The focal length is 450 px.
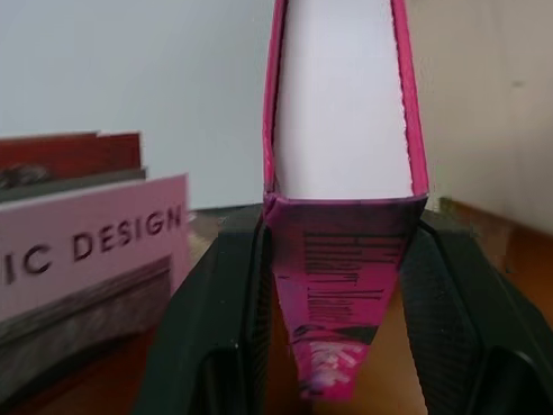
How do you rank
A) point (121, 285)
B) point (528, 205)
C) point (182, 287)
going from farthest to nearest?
1. point (528, 205)
2. point (121, 285)
3. point (182, 287)

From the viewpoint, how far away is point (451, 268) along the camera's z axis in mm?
69

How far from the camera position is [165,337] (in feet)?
0.21

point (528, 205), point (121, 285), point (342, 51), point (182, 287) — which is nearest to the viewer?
point (182, 287)

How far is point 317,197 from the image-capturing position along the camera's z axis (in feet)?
0.26

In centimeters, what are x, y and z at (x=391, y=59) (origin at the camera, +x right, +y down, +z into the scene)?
(2.4, -3.1, 9.1)

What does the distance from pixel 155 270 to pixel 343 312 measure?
0.436 feet

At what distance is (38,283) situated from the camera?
17.0 centimetres

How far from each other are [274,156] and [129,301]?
0.15 m

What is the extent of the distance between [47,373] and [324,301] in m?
0.13

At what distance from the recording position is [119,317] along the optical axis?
20.7 cm

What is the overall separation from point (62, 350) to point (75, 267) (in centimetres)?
3.5

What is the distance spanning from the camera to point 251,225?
3.25 inches

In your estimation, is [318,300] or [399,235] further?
[318,300]

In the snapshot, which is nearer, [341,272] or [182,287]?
[182,287]

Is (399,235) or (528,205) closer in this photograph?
(399,235)

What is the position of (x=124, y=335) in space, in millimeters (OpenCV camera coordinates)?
(-71, 60, 212)

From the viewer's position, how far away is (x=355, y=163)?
8.2 centimetres

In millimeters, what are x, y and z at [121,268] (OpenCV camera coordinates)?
(-70, 28, 204)

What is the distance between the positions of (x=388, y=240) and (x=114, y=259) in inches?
5.91

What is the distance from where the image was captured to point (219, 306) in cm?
6.6

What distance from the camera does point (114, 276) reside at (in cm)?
20.1
